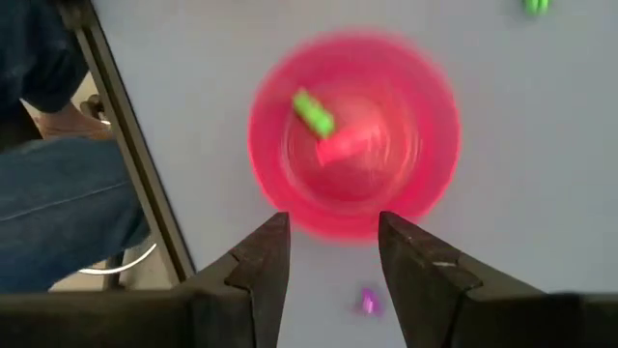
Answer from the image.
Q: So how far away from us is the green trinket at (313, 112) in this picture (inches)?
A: 8.0
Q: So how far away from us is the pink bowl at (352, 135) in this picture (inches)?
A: 8.5
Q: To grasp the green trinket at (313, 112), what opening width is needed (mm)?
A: 16
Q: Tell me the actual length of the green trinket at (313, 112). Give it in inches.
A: 1.4
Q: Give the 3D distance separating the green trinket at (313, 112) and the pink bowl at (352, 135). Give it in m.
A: 0.033
